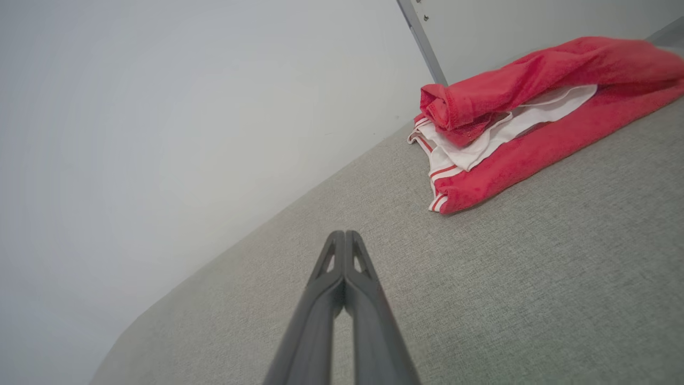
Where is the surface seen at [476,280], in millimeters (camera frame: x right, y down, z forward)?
(94, 61, 179)

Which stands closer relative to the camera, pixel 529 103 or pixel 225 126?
pixel 529 103

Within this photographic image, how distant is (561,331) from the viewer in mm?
136

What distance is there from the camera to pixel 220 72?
1.702 ft

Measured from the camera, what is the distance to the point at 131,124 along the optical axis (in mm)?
529

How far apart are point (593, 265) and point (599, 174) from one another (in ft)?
0.247

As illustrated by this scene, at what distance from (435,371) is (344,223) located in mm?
172

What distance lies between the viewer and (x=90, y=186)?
0.568m

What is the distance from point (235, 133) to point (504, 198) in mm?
530

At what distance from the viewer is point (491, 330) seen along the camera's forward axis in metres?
0.156

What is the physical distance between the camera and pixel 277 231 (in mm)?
403

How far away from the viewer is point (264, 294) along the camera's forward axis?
30.4 cm

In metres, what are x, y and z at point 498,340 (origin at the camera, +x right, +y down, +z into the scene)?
(0.092, 0.086, 0.150)

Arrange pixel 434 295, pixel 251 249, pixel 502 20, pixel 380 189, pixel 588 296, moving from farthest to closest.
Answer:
1. pixel 502 20
2. pixel 251 249
3. pixel 380 189
4. pixel 434 295
5. pixel 588 296

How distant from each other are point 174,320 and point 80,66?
0.490m

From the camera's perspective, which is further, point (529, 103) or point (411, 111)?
point (411, 111)

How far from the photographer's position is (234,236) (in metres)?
0.648
